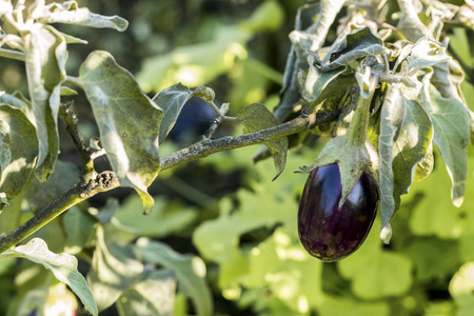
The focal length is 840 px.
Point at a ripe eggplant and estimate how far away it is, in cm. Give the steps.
Pixel: (334, 219)
Edges: (322, 259), (337, 164)
Size in pixels = sqrt((337 - 322)^2 + (259 - 164)^2) = 96 px
Actual size: about 8.6 cm
Depth = focal length * actual size / size in pixels = 840 * 8.6 / 96 = 75.2 cm
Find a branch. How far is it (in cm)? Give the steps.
Pixel: (244, 138)
Edges: (160, 161), (337, 113)
Size in pixels = sqrt((337 - 160)^2 + (161 - 113)^2) = 183 px
Actual size: about 16.3 cm
Depth = focal length * actual size / size in pixels = 840 * 16.3 / 183 = 74.8 cm
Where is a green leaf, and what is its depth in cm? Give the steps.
Pixel: (123, 123)
Edges: (98, 52), (151, 210)
Size in pixels = sqrt((151 - 98)^2 + (210 - 52)^2) = 167 px
Actual size: about 13.5 cm
Depth = focal length * actual size / size in pixels = 840 * 13.5 / 167 = 67.9 cm
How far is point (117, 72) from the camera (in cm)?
68.5
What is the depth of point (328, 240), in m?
0.759
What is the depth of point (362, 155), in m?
0.735
